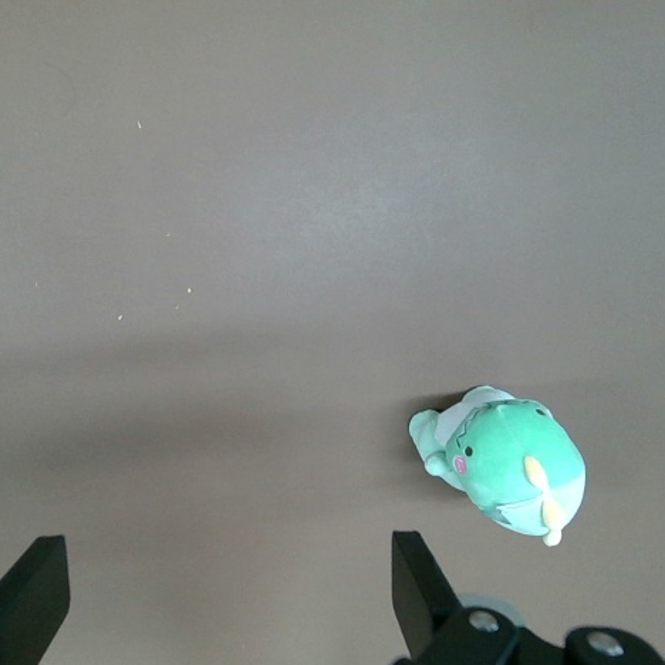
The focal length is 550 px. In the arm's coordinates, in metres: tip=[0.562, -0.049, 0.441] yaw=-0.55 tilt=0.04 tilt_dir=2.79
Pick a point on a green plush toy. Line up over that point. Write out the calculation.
Green plush toy: pixel (498, 446)
Going straight down, the gripper lands at: (268, 347)
Error right in the picture: about 0.187 m
Error up in the picture: about -0.060 m
Picture right, in the arm's axes = (cos(yaw), sin(yaw)) = (cos(-0.55), sin(-0.55)) = (0.853, -0.523)
Picture up, in the arm's axes = (-sin(yaw), cos(yaw)) = (0.523, 0.853)
Move = error right * picture right + error up * picture up = 0.187 * (0.853, -0.523) + (-0.060) * (0.523, 0.853) = (0.128, -0.149) m
Goal = tip + move = (0.562, -0.049) + (0.128, -0.149) = (0.690, -0.198) m
Length of the move = sqrt(0.128^2 + (-0.149)^2) = 0.196 m
Lined up already (within 0.02 m)? 0.196 >= 0.02, so no
